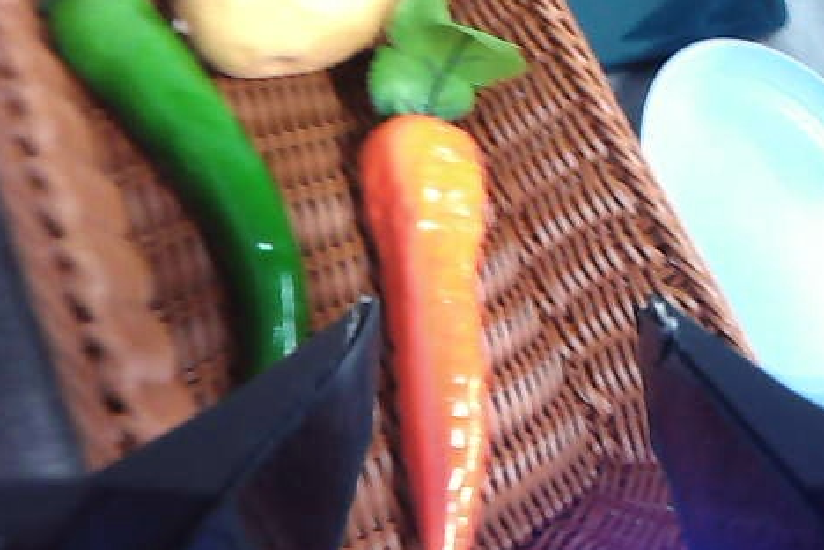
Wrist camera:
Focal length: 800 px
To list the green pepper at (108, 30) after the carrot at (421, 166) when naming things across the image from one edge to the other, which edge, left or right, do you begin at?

right

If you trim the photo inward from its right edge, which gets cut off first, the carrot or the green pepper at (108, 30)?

the carrot

